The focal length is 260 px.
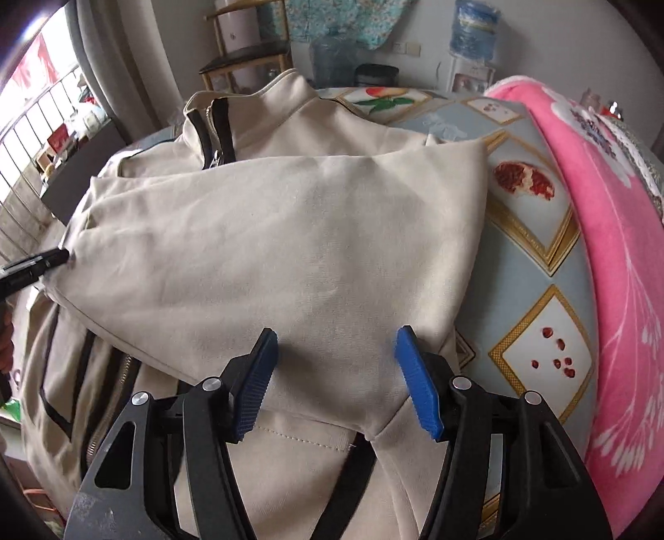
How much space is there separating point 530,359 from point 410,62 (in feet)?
5.615

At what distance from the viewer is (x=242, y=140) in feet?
0.679

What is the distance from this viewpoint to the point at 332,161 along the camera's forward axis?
0.169 meters

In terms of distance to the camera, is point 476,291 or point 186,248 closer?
point 476,291

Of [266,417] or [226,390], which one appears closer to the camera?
[226,390]

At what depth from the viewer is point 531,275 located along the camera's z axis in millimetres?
123

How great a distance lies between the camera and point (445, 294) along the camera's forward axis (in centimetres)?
11.9

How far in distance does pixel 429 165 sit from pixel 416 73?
160.9 cm

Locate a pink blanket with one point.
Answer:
[614, 208]

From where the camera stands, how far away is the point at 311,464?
3.85 inches

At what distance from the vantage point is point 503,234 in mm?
141

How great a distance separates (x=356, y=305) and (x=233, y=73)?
5.426ft

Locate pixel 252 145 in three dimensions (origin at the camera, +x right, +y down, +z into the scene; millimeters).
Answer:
(-83, -122, 214)

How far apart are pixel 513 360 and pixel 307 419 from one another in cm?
11.0

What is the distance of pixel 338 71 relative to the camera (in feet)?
3.724

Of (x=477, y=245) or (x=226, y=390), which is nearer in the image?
(x=226, y=390)

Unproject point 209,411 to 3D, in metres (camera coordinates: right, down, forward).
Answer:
(-0.038, 0.041, 0.060)

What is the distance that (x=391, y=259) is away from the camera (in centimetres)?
13.4

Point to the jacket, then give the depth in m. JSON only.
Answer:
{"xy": [270, 249], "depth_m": 0.146}
